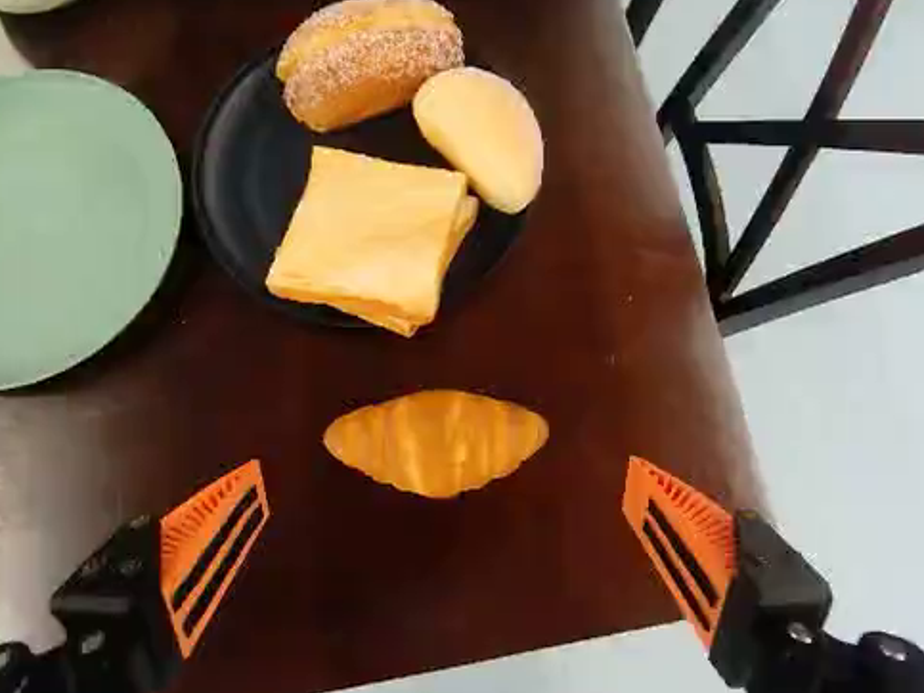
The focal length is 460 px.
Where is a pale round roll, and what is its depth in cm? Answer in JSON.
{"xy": [475, 115], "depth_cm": 30.3}
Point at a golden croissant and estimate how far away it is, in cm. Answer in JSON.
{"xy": [437, 441], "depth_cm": 27.4}
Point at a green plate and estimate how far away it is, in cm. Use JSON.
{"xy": [16, 238], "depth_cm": 33.5}
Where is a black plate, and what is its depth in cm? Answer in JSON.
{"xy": [253, 152], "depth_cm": 35.1}
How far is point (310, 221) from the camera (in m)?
0.300
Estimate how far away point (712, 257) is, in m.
0.592
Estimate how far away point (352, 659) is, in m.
0.291
